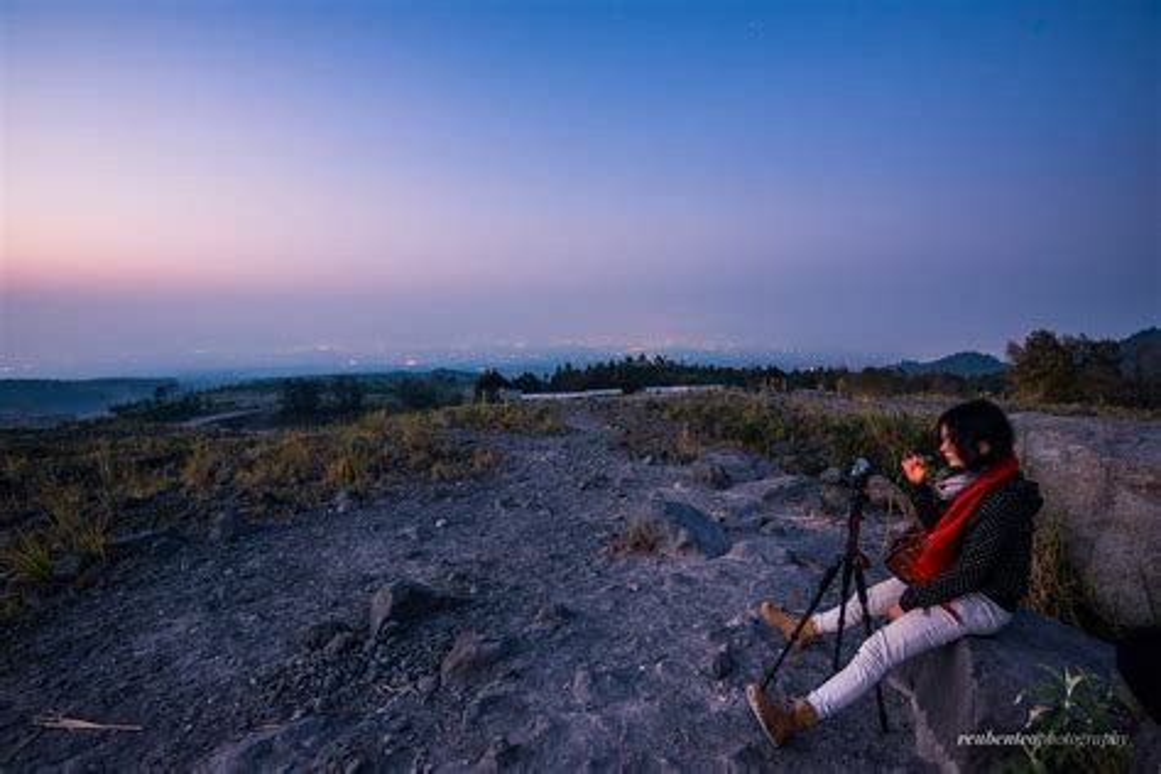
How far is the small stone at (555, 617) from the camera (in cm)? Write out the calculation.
Edge pixels: (533, 616), (573, 616)
True span ≈ 28.2 cm
Span in the image = 573 - 533 = 40 px
Focal length ≈ 680 px
Depth = focal length * true span / span in the image = 680 * 28.2 / 40 = 479.4 cm
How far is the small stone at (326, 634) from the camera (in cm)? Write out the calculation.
Edge pixels: (304, 645), (344, 621)
True span ≈ 32.6 cm
Span in the image = sqrt((344 - 304)^2 + (645 - 621)^2) = 47 px
Depth = focal length * true span / span in the image = 680 * 32.6 / 47 = 471.7 cm
